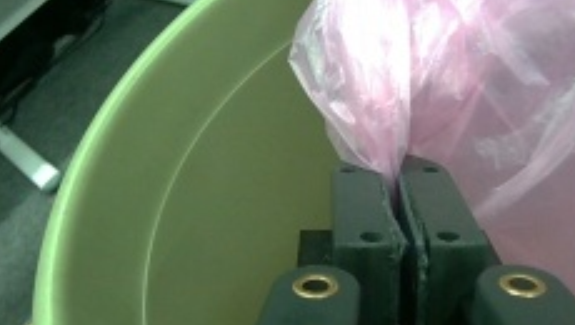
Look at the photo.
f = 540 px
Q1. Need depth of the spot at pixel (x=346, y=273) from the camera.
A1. Estimated at 7.6 centimeters.

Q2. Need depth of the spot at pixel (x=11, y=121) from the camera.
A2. Estimated at 186.5 centimeters.

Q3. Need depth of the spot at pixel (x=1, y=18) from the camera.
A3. Estimated at 170.6 centimeters.

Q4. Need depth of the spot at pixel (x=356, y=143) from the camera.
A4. Estimated at 12.2 centimeters.

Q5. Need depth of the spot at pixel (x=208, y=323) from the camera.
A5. Estimated at 17.6 centimeters.

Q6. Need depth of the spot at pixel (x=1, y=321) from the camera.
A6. Estimated at 133.4 centimeters.

